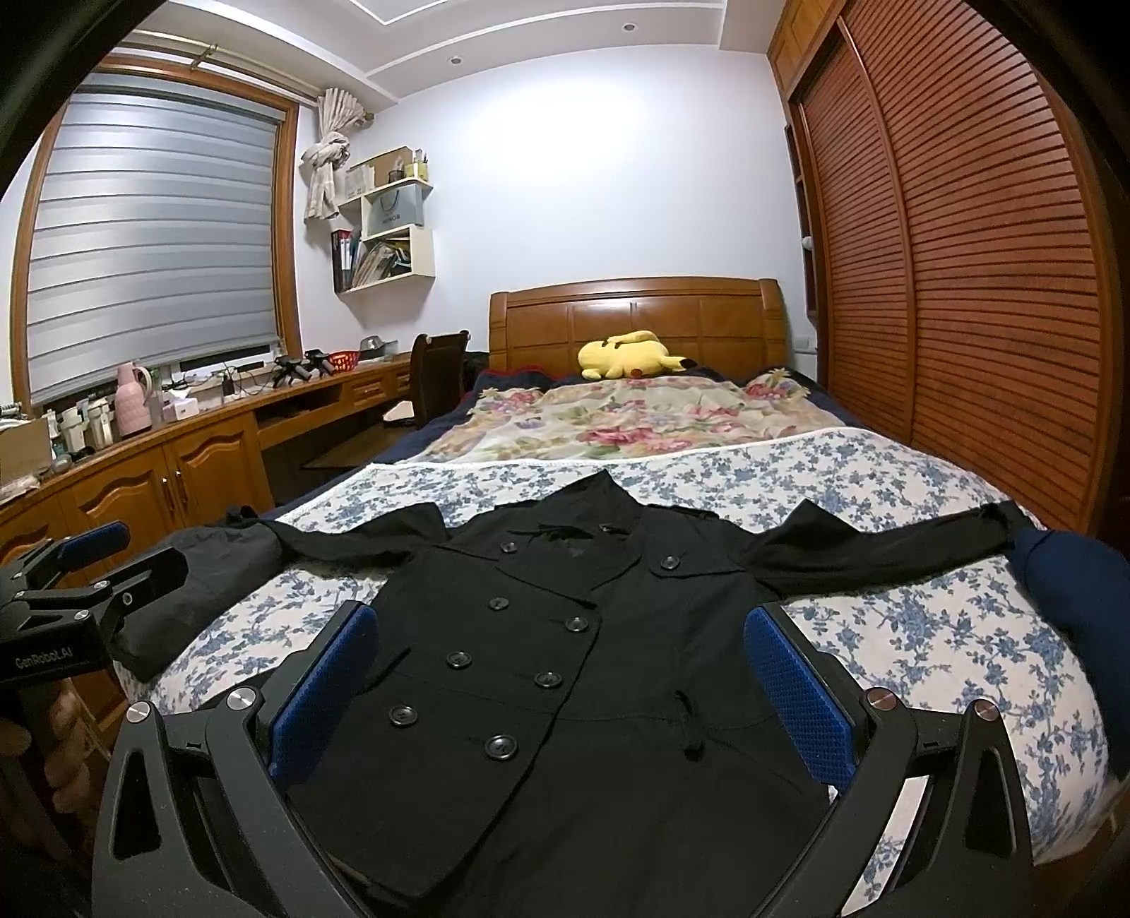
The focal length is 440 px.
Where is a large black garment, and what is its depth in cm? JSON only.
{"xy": [563, 737], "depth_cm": 27.6}
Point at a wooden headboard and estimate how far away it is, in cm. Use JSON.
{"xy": [727, 323], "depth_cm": 178.3}
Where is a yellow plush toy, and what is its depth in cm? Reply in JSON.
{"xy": [637, 352], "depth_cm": 175.4}
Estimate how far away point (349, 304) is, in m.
2.069
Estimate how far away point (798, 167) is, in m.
1.424
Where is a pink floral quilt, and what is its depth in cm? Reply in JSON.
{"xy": [496, 435], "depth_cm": 128.3}
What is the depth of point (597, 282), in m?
1.903
